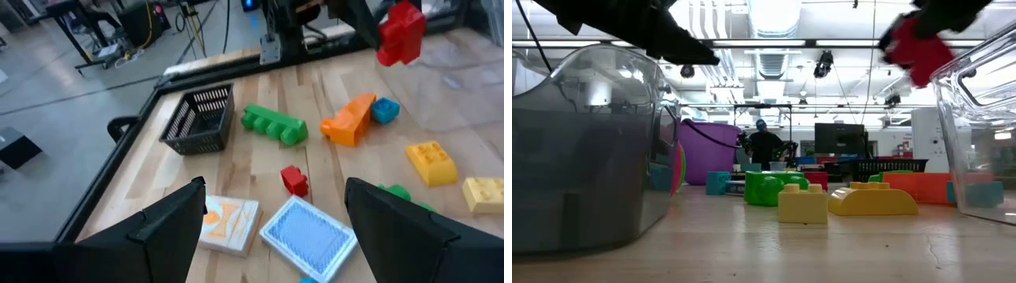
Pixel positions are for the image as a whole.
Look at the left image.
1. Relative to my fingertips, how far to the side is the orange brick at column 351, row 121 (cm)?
right by 12.9cm
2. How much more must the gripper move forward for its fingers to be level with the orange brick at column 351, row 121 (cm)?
approximately 26.3cm
